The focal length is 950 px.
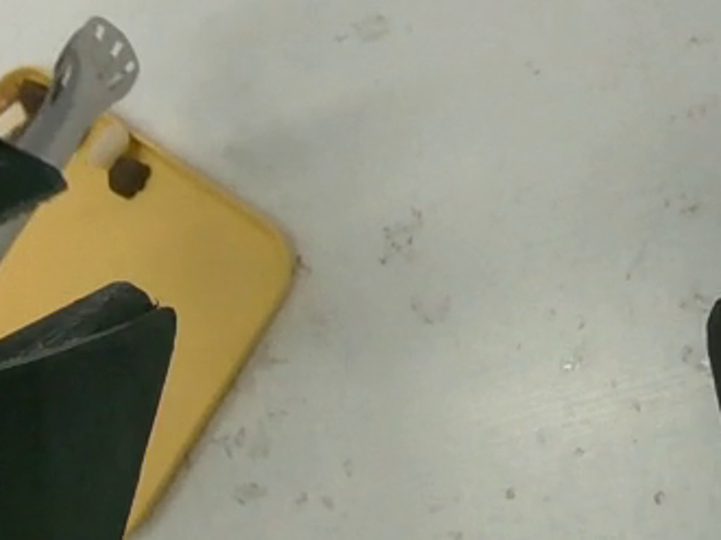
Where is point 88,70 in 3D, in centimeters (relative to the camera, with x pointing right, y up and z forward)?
(-14.2, 10.5, 50.4)

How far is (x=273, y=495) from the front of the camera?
56.8cm

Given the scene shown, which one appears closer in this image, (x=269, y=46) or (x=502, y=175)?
(x=502, y=175)

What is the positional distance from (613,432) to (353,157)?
22.9cm

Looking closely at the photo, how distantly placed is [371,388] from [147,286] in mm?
177

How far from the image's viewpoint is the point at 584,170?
52.3cm

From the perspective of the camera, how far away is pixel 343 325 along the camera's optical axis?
570 millimetres

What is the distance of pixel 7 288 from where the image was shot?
2.266 ft

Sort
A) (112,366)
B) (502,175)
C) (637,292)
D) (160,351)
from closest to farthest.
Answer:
1. (112,366)
2. (160,351)
3. (637,292)
4. (502,175)

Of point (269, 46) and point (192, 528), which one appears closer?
point (192, 528)

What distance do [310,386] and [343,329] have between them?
0.038 meters

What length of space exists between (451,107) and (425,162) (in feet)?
0.121

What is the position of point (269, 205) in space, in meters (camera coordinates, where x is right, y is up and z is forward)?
(-0.057, 0.042, 0.611)

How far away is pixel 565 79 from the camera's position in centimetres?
53.9

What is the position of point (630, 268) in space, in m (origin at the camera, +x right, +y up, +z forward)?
(0.146, 0.001, 0.502)

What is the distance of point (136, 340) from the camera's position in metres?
0.142

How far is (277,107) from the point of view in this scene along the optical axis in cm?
62.4

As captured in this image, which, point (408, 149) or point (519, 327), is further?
point (408, 149)

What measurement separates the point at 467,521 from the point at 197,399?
187 millimetres

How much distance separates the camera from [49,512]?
115mm

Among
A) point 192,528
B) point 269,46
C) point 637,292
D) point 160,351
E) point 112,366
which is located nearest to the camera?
point 112,366

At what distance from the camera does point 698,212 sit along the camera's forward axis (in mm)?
492

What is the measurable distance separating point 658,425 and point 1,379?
1.396 feet
